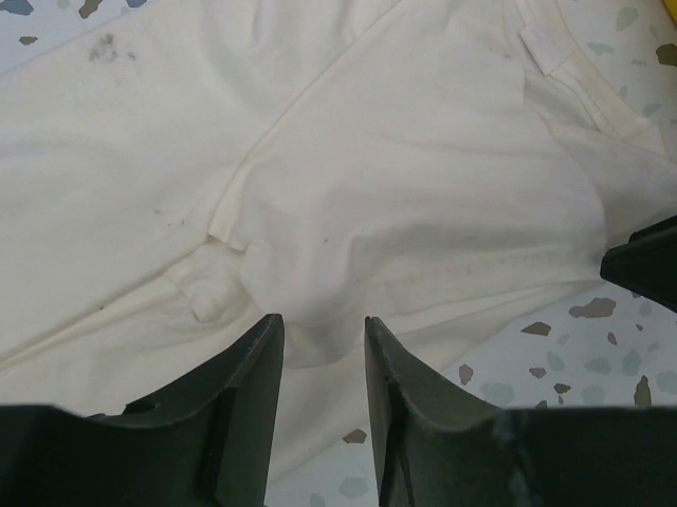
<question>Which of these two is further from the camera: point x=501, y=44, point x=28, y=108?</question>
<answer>point x=501, y=44</answer>
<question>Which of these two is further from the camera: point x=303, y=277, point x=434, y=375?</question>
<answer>point x=303, y=277</answer>
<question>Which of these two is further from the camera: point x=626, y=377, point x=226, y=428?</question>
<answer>point x=626, y=377</answer>
